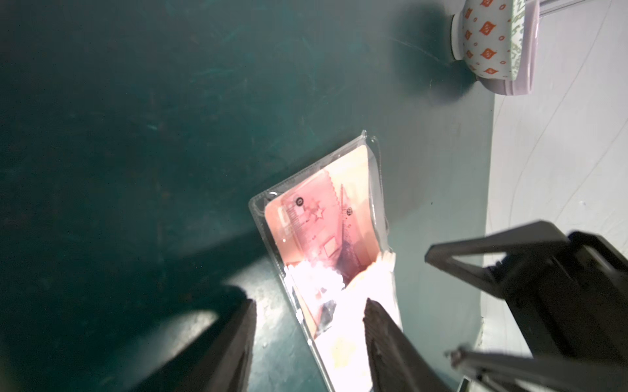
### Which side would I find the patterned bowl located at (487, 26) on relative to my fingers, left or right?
Right.

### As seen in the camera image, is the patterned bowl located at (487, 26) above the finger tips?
Yes.

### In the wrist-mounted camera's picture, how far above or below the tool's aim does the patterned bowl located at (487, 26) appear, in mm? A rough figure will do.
Up 127 millimeters.

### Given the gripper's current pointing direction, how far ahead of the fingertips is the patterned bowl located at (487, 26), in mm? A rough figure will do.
198 millimeters.

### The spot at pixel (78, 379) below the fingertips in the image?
Yes.

